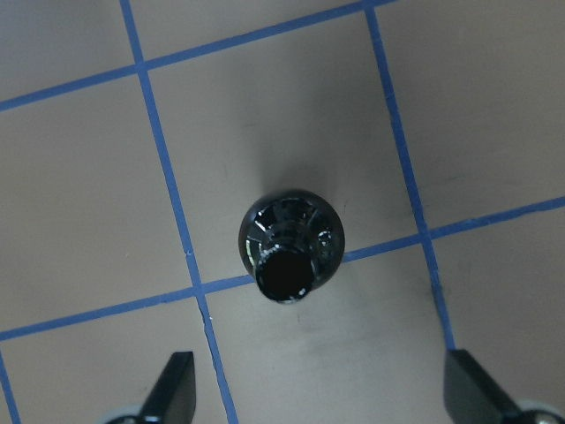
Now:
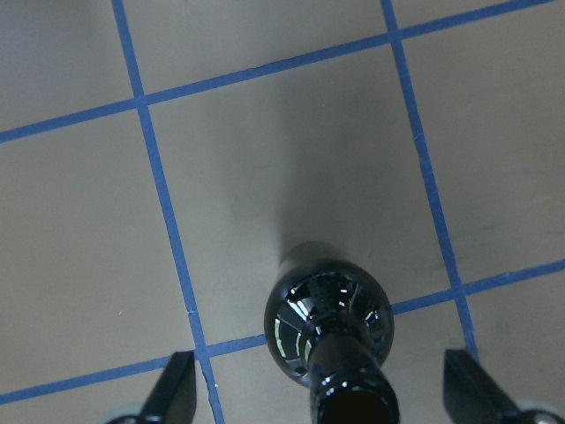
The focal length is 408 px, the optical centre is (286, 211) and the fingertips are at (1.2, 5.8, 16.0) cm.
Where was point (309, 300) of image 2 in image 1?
[273, 219]
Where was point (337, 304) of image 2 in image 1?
[296, 221]
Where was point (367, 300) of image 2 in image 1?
[323, 222]
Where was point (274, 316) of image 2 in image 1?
[245, 238]
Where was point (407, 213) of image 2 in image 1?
[379, 165]
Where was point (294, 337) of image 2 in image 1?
[258, 249]
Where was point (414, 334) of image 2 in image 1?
[385, 273]
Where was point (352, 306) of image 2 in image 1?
[309, 224]
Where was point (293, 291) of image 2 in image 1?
[260, 213]
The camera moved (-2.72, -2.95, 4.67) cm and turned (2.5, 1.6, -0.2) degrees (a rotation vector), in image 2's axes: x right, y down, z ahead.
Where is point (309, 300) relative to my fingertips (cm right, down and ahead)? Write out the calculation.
Match in image 1: (273, 219)
Lens distortion: small
Corrected for the turn = (273, 219) rotated by (-2.5, -1.6, 0.2) degrees = (261, 237)
Disparity in y = 237 − 300 = -63 px
Pixels from centre = 237 − 211 = 26 px
Depth = (focal length × move down − pixels from centre × move ahead) ÷ disparity = (408 × (-2.95) − 26 × 4.67) ÷ (-63) = (-1203.6 − 121.42) ÷ (-63) = -1325.02 ÷ (-63) = 21.0 cm
Right of the camera = (x − centre x) × depth ÷ focal length = (309 − 286) × 21.0 ÷ 408 = 1.2 cm
Down from the camera = (y − centre y) × depth ÷ focal length = (300 − 211) × 21.0 ÷ 408 = 4.6 cm
From the fingertips = (right, down, depth) − fingertips = (1.2, 4.6, 21.0) − (1.2, 5.8, 16.0) = (0.0, -1.2, 5.0) cm
Between the fingers? no
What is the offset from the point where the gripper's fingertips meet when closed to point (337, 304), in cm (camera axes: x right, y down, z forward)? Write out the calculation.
Match in image 1: (296, 221)
Lens distortion: small
Corrected for the turn = (296, 221) rotated by (-2.5, -1.6, 0.2) degrees = (285, 239)
Disparity in y = 239 − 304 = -65 px
Pixels from centre = 239 − 211 = 28 px
Depth = (focal length × move down − pixels from centre × move ahead) ÷ disparity = (408 × (-2.95) − 28 × 4.67) ÷ (-65) = (-1203.6 − 130.76) ÷ (-65) = -1334.36 ÷ (-65) = 20.5 cm
Right of the camera = (x − centre x) × depth ÷ focal length = (337 − 286) × 20.5 ÷ 408 = 2.6 cm
Down from the camera = (y − centre y) × depth ÷ focal length = (304 − 211) × 20.5 ÷ 408 = 4.7 cm
From the fingertips = (right, down, depth) − fingertips = (2.6, 4.7, 20.5) − (1.2, 5.8, 16.0) = (1.4, -1.1, 4.5) cm
Between the fingers? no
